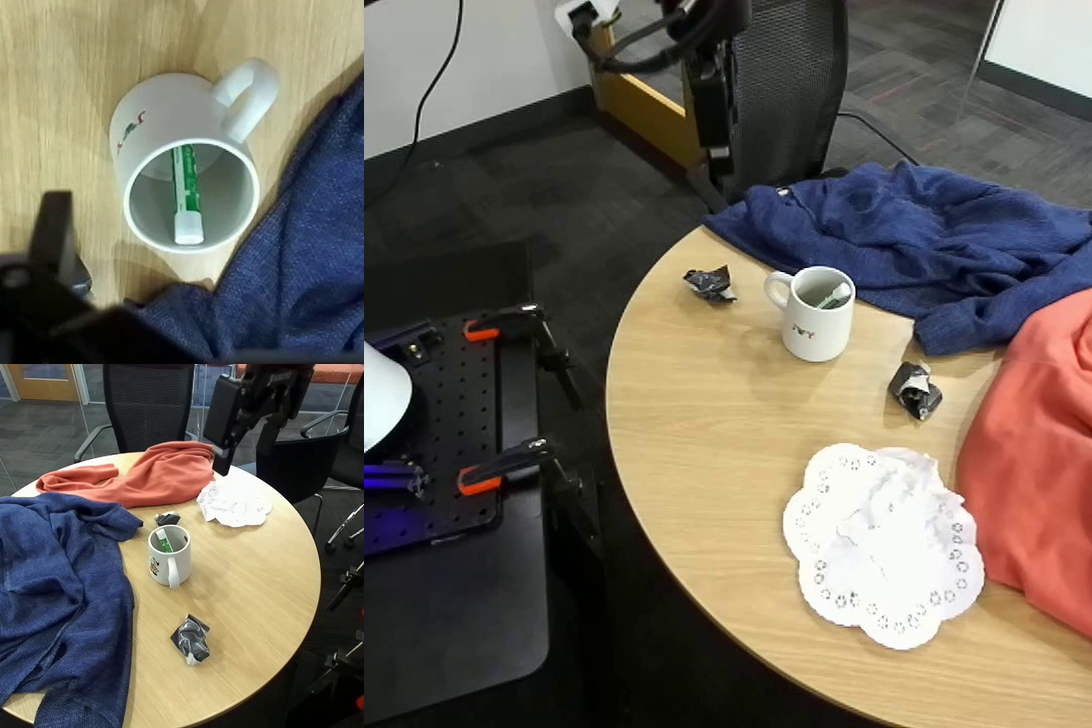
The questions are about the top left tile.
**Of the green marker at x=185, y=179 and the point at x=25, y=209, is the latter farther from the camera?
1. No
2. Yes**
2

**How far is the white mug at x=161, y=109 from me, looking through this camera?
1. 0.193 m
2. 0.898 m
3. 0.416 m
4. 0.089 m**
3

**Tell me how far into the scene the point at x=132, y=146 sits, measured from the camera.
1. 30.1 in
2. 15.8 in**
2

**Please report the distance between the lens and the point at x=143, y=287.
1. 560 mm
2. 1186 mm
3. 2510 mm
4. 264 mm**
1

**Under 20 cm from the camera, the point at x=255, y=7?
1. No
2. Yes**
1

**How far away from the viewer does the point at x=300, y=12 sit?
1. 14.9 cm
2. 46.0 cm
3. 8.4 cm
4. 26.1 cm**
2

